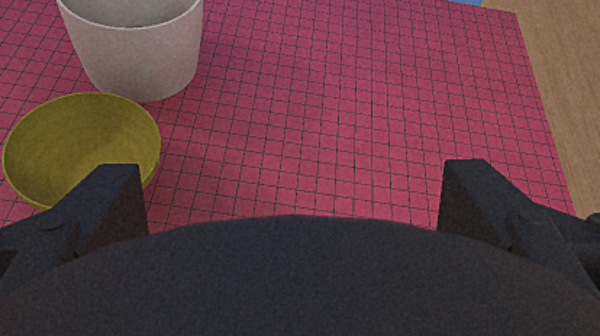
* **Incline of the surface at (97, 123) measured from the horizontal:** 44 degrees
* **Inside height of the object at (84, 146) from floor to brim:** 1 in
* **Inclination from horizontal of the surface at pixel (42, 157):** 39 degrees
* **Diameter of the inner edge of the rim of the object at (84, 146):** 3 in
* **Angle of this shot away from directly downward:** 36 degrees
